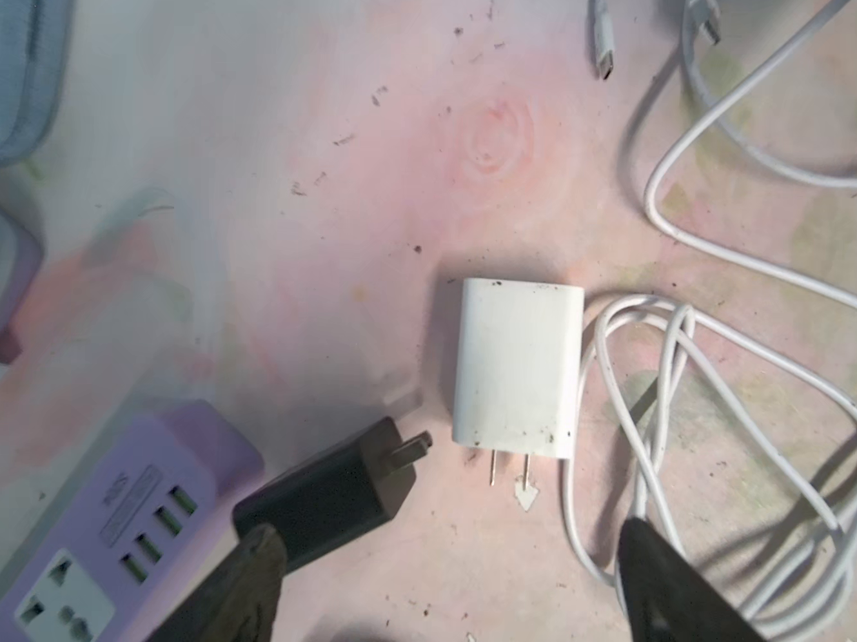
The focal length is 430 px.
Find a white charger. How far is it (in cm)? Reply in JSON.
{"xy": [516, 368], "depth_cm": 15.8}
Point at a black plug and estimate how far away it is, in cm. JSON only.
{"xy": [327, 497], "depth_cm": 14.5}
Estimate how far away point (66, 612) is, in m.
0.173
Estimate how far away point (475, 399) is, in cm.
15.8
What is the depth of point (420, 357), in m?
0.186
